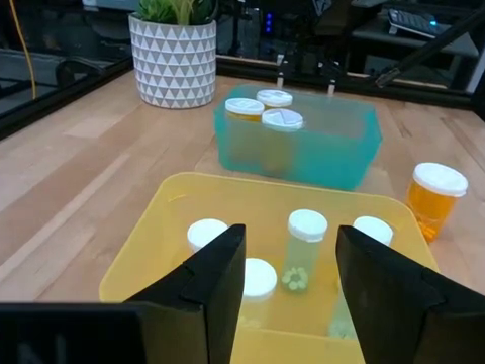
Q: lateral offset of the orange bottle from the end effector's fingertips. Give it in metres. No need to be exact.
0.15 m to the right
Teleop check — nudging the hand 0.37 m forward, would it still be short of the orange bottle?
Nope
